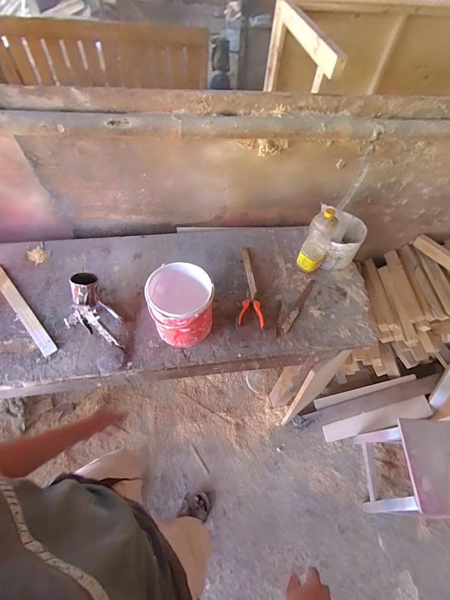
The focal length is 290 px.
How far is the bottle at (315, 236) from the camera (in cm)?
98.0
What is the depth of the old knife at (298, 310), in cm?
99.2
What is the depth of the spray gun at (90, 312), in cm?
87.3
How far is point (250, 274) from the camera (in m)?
1.044
